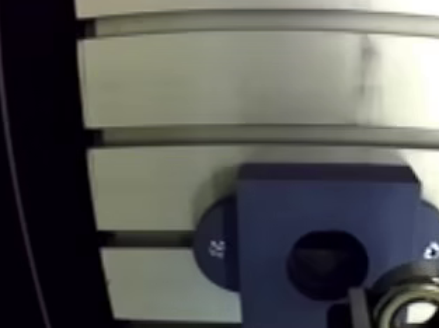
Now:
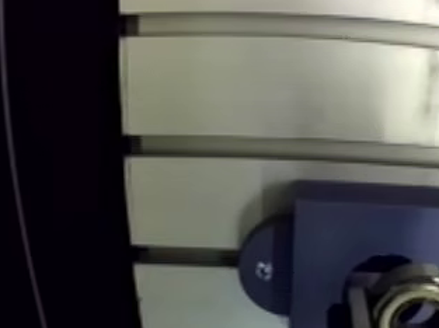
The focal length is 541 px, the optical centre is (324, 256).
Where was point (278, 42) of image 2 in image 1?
[219, 36]
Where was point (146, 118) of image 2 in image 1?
[104, 112]
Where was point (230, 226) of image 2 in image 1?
[185, 208]
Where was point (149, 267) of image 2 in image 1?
[114, 250]
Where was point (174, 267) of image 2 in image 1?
[137, 249]
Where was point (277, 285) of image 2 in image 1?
[228, 262]
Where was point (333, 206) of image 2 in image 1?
[272, 185]
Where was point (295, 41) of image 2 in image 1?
[234, 34]
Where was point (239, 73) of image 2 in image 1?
[185, 67]
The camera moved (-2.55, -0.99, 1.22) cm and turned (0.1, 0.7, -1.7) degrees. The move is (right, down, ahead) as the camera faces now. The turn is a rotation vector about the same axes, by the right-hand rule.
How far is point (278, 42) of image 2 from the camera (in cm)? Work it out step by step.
Same point in image 1: (219, 36)
Lens distortion: too large to triangulate
Depth ≈ 19.2 cm
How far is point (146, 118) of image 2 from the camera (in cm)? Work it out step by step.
Same point in image 1: (104, 112)
Lens distortion: too large to triangulate
Depth ≈ 20.2 cm
